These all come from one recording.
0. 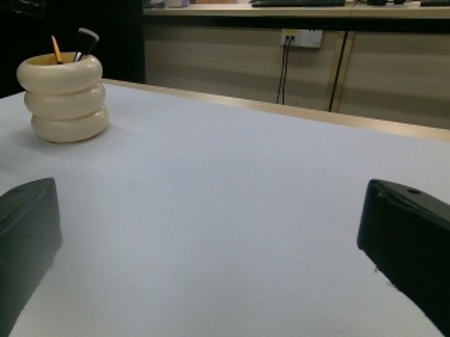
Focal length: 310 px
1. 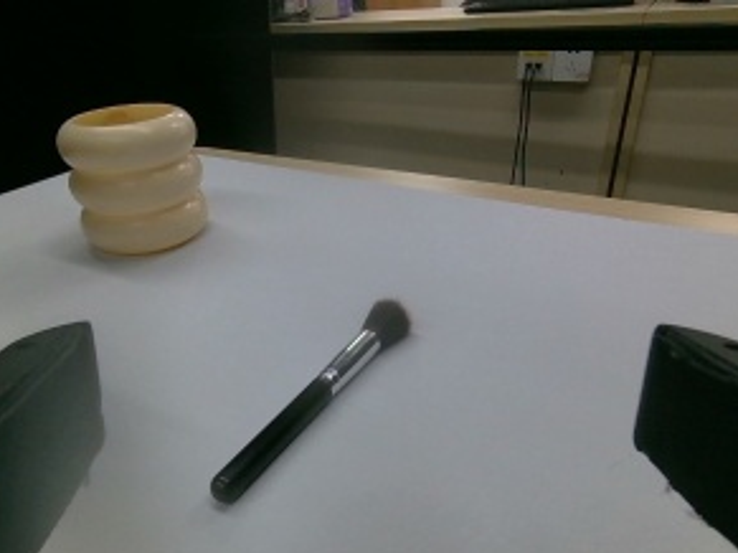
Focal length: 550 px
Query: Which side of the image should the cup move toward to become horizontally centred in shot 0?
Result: right
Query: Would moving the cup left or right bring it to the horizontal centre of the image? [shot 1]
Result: right
